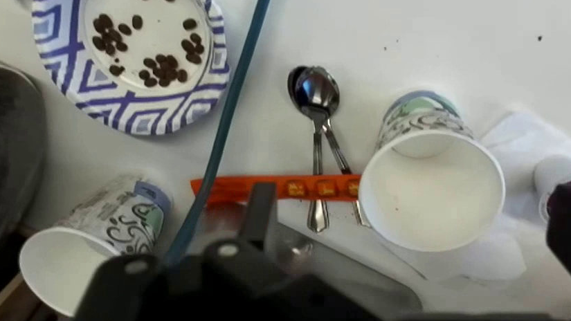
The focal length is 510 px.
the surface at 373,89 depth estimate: 40.1 cm
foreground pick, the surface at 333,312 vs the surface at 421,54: The surface at 333,312
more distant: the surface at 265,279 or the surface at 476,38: The surface at 476,38
